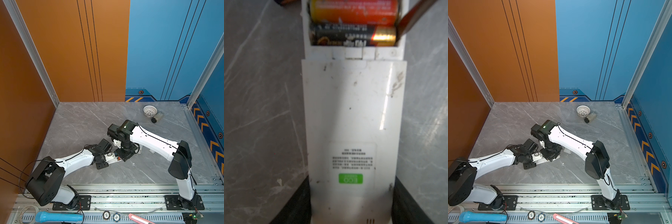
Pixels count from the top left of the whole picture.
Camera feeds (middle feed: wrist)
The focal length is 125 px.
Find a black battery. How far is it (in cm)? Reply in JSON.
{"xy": [347, 37], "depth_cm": 6.3}
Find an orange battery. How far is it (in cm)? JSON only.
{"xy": [354, 11], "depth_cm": 6.1}
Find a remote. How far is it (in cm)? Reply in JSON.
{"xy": [351, 106], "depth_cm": 6.8}
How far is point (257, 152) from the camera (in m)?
0.121
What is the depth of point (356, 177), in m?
0.076
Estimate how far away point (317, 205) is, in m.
0.081
